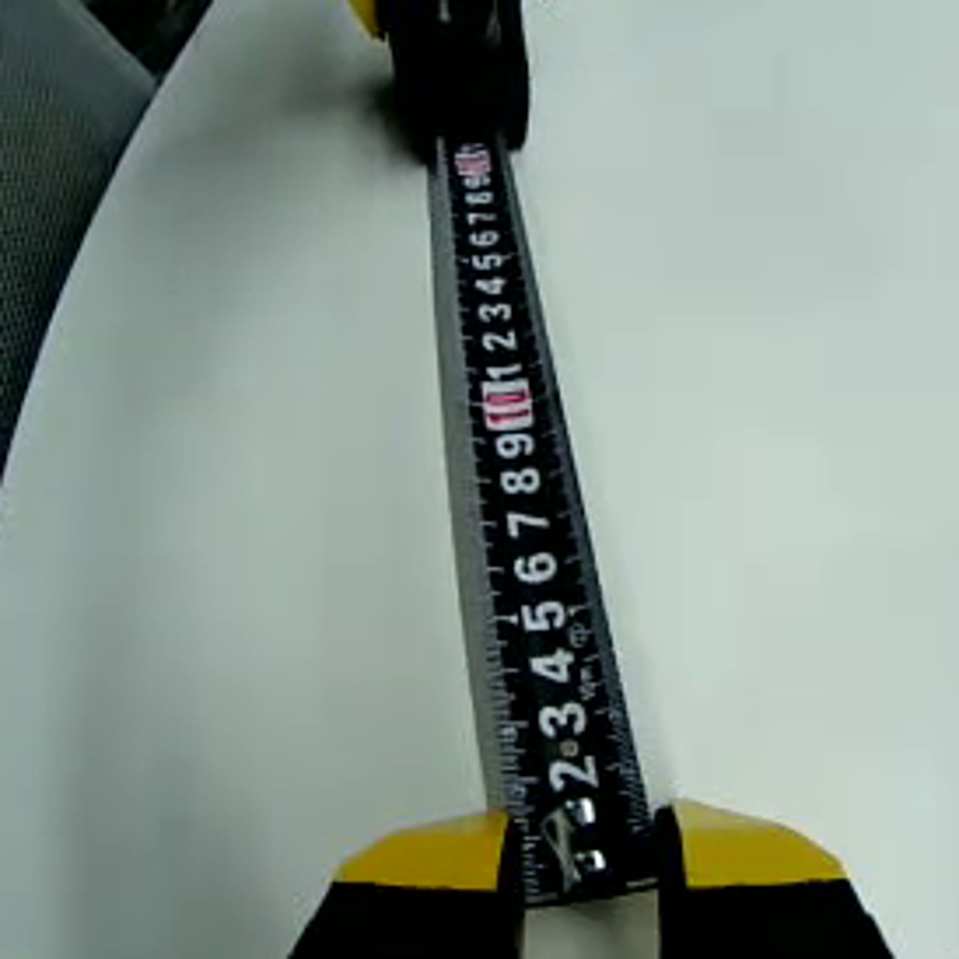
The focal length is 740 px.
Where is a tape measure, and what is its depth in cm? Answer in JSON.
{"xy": [547, 680], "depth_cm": 13.1}
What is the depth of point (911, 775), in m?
0.129
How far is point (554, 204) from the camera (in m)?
0.225
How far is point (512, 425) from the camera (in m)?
0.167
